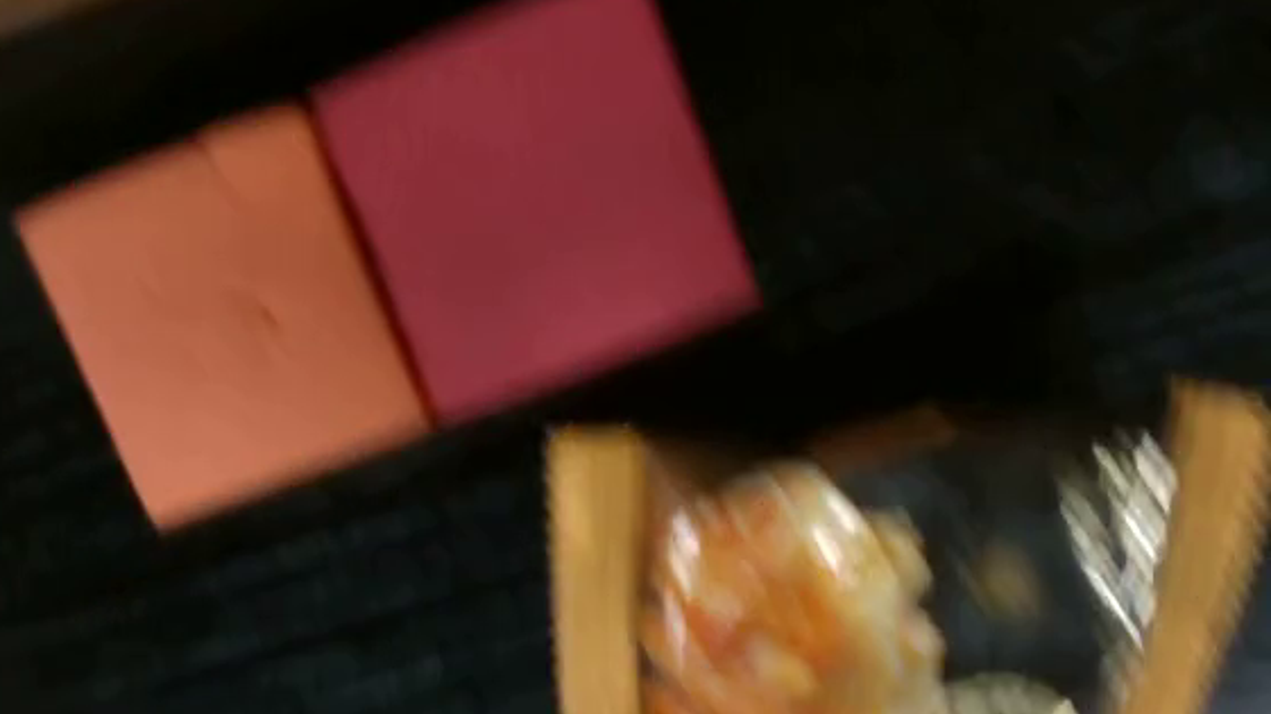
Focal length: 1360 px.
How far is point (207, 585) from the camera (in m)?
0.203
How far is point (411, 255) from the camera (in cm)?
15.6
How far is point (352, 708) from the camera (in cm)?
20.3
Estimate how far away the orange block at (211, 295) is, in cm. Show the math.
Real size ≈ 4.0 cm
Opposite edges: (156, 156), (286, 482)
Apparent size = √((286 - 156)² + (482 - 156)²) = 351 px
Depth = focal length × real size / apparent size = 1360 × 4.0 / 351 = 15.5 cm
